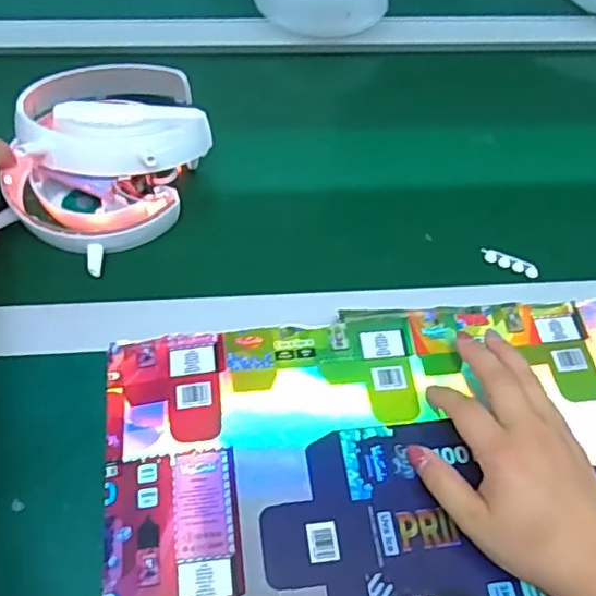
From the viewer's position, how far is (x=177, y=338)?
45.6 centimetres

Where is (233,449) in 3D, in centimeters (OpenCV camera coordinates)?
(-4.1, 9.7, 41.3)

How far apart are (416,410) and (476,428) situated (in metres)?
0.058

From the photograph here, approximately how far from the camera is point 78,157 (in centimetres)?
48.7

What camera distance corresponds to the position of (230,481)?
1.323ft

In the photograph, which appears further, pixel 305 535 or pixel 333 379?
pixel 333 379

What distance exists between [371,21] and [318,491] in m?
0.509

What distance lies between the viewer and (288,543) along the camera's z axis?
387 mm

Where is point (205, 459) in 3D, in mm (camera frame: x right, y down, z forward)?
(-59, 102, 409)

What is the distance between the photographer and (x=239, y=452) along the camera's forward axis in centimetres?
41.2

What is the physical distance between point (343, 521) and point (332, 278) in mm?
213

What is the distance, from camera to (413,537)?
0.395 metres

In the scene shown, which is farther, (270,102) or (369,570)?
(270,102)

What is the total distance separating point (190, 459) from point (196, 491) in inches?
0.84

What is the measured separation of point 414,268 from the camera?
53.0 cm

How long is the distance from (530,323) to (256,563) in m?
0.264

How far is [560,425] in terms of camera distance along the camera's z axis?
0.392 m

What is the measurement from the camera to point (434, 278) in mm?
527

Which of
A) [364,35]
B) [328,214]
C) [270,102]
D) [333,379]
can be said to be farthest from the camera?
[270,102]

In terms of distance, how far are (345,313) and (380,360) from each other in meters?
0.043

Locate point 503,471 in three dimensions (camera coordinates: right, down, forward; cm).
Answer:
(11.7, 9.9, 36.7)

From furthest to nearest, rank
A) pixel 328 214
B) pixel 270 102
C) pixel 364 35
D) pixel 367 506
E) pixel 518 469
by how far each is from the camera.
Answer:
pixel 270 102
pixel 364 35
pixel 328 214
pixel 367 506
pixel 518 469
